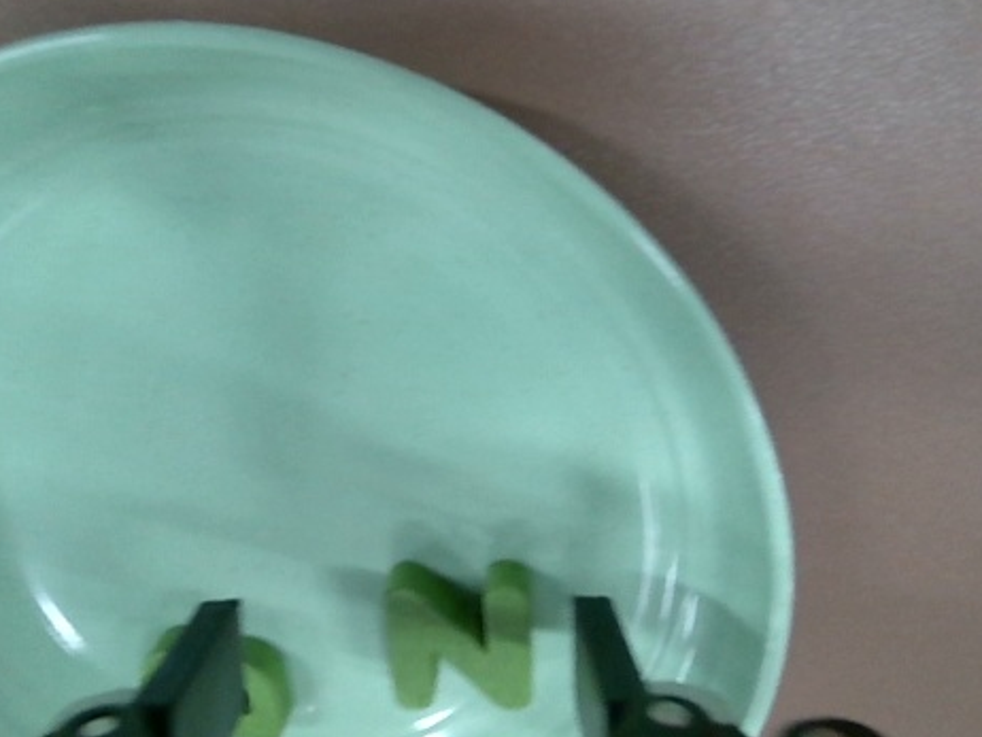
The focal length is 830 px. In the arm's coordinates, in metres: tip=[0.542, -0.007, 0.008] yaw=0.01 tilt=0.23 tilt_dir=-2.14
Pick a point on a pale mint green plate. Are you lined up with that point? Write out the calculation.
Pale mint green plate: pixel (168, 317)
Spot straight below the gripper: (407, 625)
Offset right in the image ≈ -0.045 m
Offset up in the image ≈ 0.062 m
Image right, in the arm's axes = (cos(yaw), sin(yaw)) = (cos(0.01), sin(0.01)) = (1.000, 0.010)
Image up, in the arm's axes = (-sin(yaw), cos(yaw)) = (-0.010, 1.000)
Move = offset right × image right + offset up × image up = -0.045 × (1.000, 0.010) + 0.062 × (-0.010, 1.000) = (-0.046, 0.062) m
Target = tip + move = (0.542, -0.007) + (-0.046, 0.062) = (0.496, 0.055) m
Distance to move = √((-0.046)² + 0.062²) = 0.077 m
Lined up (within 0.02 m)? 0.077 ≥ 0.02, so no
